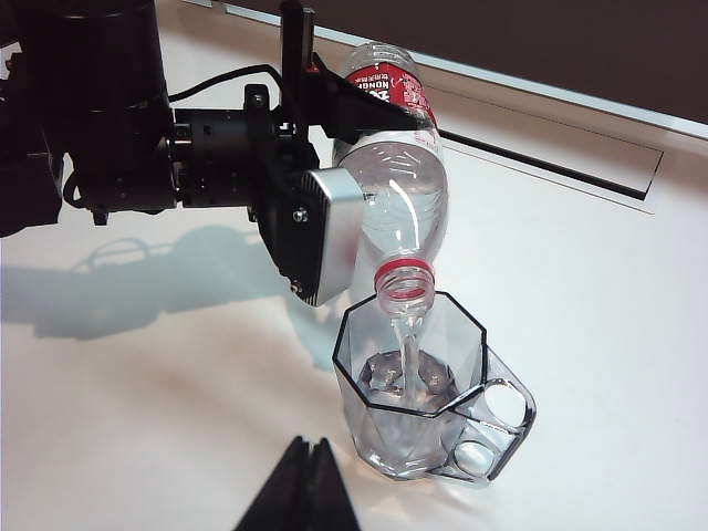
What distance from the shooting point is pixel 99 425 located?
1.132 feet

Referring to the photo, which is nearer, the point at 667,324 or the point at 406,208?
the point at 406,208

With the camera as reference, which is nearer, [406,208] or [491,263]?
[406,208]

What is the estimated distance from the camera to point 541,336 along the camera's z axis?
15.17 inches

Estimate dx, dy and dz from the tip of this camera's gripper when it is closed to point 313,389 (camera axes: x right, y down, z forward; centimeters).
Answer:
(-2.4, 5.3, 26.3)

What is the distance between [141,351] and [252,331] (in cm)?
8.4

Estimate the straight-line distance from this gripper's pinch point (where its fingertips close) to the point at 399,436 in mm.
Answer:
173

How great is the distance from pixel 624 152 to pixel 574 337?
10.43 inches

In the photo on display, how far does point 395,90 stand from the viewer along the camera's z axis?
332 mm

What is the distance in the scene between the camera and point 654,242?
450 millimetres

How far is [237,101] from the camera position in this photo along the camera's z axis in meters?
0.637

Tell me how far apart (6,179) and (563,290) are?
389 mm

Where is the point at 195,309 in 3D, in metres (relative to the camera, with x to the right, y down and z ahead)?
(-0.135, 0.037, 0.411)

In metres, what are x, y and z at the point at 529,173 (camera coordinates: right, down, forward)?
(0.175, -0.094, 0.522)

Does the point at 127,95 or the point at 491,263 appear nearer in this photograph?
the point at 127,95

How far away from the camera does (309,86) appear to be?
28.1 centimetres

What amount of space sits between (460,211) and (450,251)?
0.181ft

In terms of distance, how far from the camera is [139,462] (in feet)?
1.073

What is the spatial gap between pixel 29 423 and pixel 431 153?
0.326 m

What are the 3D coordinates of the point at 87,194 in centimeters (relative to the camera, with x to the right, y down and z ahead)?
(-15.3, -3.9, 28.3)

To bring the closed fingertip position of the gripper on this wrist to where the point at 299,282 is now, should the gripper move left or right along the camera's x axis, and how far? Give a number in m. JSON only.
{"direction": "left", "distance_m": 0.022}

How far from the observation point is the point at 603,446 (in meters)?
0.327

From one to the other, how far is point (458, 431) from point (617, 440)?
12.7 cm

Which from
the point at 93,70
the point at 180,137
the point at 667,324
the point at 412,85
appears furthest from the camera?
the point at 667,324

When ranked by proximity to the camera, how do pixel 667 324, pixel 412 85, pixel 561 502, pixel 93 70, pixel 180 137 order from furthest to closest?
pixel 667 324 > pixel 412 85 > pixel 561 502 > pixel 180 137 > pixel 93 70

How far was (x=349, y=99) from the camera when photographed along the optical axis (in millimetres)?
289

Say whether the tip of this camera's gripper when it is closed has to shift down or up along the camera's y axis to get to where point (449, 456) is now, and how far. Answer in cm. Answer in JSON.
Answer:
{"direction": "down", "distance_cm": 7.9}
